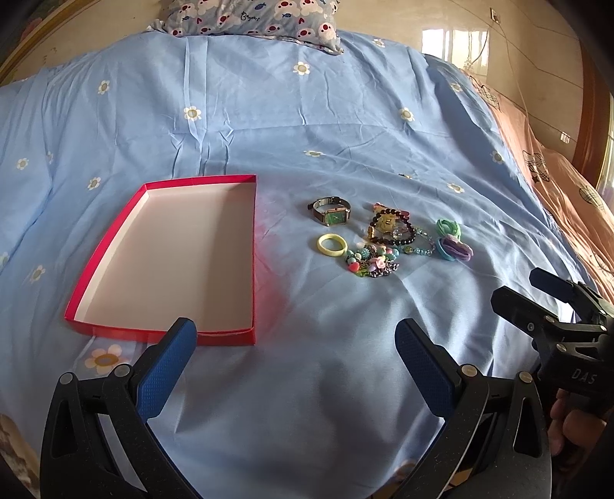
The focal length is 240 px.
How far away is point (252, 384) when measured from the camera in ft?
0.50

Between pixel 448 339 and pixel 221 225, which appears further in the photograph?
pixel 221 225

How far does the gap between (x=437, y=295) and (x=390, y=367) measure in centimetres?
10.2

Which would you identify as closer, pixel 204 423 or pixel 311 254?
pixel 204 423

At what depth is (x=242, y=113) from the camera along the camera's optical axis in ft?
1.71

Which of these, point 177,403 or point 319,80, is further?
point 319,80

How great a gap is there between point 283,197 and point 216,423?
0.33m

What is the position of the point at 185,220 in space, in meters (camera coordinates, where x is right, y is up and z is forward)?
(-0.164, 0.047, 0.321)

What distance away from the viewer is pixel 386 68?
0.53 metres

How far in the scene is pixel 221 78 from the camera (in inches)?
18.87

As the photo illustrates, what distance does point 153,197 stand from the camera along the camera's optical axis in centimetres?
36.3

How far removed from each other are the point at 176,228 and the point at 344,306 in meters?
0.25

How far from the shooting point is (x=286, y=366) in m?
0.17

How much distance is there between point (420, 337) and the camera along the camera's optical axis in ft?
0.28

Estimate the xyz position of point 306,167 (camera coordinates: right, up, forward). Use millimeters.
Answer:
(20, 169, 450)

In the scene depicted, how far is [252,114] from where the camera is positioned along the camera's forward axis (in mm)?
528

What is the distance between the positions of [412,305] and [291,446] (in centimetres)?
16.3

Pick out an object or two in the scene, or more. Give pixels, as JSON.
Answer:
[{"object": "red tray", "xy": [253, 246]}]
